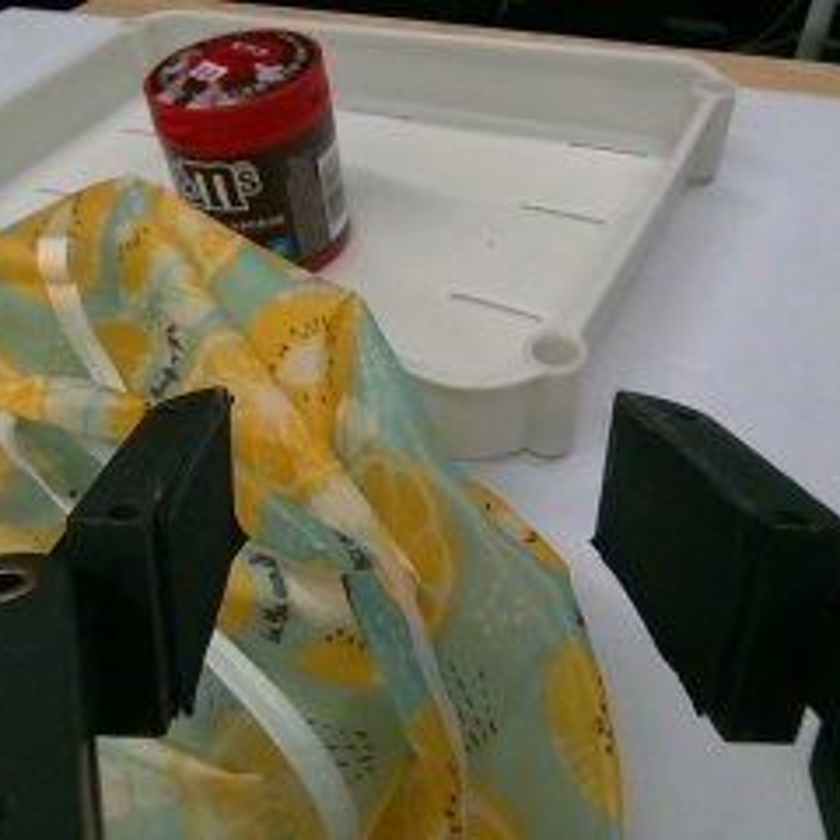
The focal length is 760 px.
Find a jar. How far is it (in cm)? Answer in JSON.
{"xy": [250, 141], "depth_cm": 25.3}
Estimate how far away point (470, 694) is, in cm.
15.2
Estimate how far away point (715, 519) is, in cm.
7.7
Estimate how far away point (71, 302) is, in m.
0.18
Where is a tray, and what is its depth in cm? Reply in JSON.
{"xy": [593, 159], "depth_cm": 32.9}
